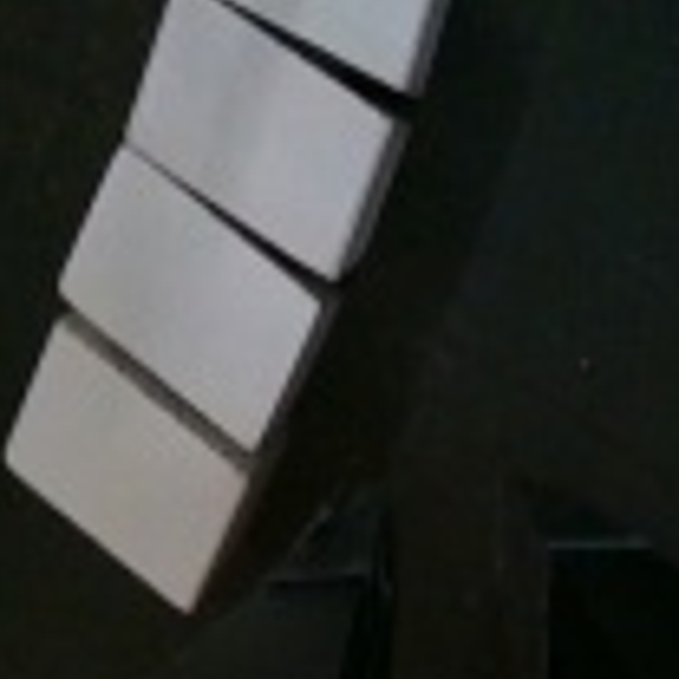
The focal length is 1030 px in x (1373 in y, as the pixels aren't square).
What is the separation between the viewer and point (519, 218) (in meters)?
0.182

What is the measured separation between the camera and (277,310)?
0.171m

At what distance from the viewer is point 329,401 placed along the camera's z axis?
0.192 meters

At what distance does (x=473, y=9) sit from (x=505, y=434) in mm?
57

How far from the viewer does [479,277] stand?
185 mm

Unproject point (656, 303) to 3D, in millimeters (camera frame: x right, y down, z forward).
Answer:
(56, -5, 179)

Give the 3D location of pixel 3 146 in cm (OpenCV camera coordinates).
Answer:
(-6.3, -2.7, 19.7)

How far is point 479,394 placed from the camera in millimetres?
187

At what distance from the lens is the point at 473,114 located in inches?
7.17

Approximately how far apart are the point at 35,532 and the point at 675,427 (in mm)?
125

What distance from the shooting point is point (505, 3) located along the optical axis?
0.589 ft

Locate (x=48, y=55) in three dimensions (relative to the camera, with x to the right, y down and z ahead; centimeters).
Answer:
(-5.3, -3.9, 19.3)

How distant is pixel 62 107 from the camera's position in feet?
0.639

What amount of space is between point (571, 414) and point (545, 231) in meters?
0.025

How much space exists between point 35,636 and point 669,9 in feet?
0.495

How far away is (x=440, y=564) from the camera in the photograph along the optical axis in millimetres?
191

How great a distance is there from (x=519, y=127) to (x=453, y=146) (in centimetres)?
1.2
